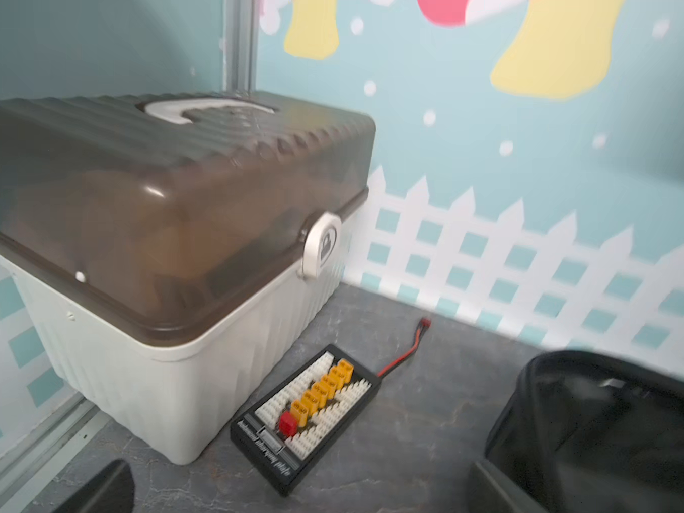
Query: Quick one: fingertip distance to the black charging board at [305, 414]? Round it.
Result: 20 cm
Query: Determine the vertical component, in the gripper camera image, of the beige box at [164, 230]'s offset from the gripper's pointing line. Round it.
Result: 4 cm up
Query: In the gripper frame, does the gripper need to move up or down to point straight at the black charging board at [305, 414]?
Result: down
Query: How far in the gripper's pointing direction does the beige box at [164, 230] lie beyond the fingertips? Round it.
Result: 9 cm
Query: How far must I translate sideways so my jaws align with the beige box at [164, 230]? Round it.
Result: 6 cm left
